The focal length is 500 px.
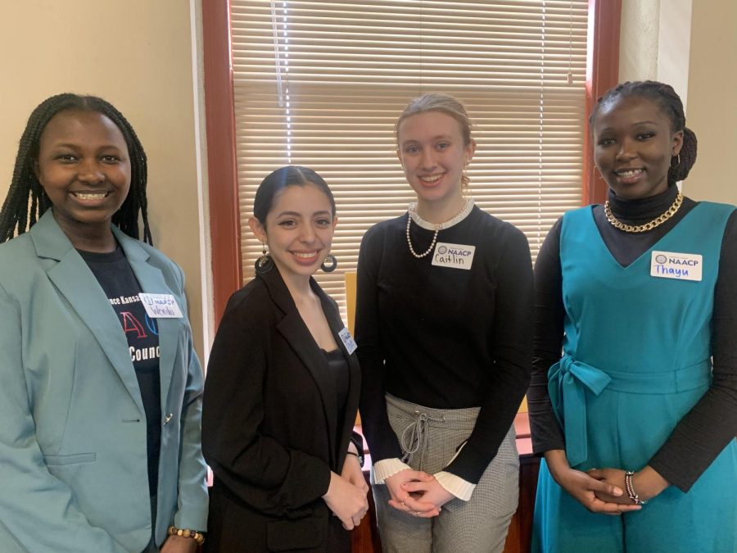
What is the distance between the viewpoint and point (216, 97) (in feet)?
5.80

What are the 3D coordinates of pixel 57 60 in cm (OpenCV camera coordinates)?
(-88, -62, 143)

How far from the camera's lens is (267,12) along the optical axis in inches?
71.0

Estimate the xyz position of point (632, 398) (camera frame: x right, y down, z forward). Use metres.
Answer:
(0.68, 0.31, 1.29)

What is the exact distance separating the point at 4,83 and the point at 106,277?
0.71 metres

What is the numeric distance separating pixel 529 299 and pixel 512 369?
0.60 feet

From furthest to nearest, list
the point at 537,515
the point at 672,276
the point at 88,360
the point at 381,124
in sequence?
1. the point at 381,124
2. the point at 537,515
3. the point at 672,276
4. the point at 88,360

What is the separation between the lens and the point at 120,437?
42.2 inches

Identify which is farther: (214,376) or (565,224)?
(565,224)

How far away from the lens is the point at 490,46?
1.99 meters

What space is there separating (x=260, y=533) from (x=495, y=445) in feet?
1.92

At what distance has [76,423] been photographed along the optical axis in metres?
1.03

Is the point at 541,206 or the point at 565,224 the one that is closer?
the point at 565,224

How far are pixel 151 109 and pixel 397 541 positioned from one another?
4.64 feet

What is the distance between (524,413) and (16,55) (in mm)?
2118

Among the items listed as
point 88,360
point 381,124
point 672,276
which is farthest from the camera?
point 381,124

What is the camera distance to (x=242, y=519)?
1115 millimetres

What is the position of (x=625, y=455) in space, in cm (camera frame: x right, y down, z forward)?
(67, 46, 130)

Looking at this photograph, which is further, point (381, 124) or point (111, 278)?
point (381, 124)

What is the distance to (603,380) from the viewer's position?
51.6 inches

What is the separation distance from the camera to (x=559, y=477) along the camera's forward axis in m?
1.36

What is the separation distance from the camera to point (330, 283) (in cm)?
196

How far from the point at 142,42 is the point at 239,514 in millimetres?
1339
